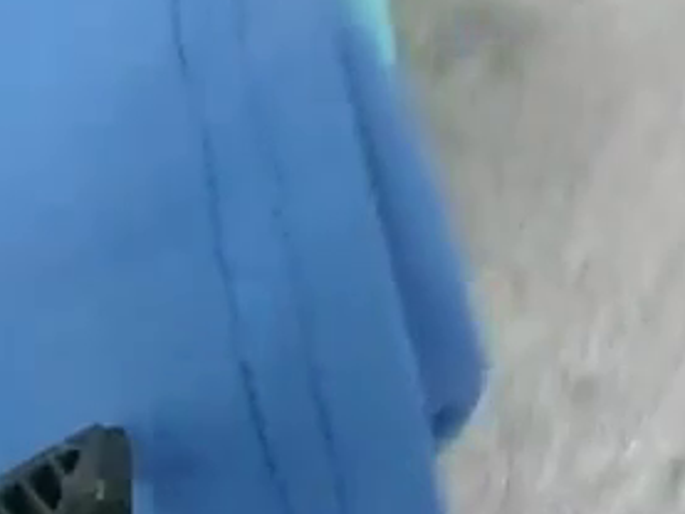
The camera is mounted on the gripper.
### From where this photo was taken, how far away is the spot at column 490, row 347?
223 millimetres

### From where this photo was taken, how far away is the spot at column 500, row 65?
227 millimetres

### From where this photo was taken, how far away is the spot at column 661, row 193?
228 millimetres

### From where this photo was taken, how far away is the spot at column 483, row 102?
226 millimetres

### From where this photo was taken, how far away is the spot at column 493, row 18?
227 millimetres

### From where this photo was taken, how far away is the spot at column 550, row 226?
226 millimetres

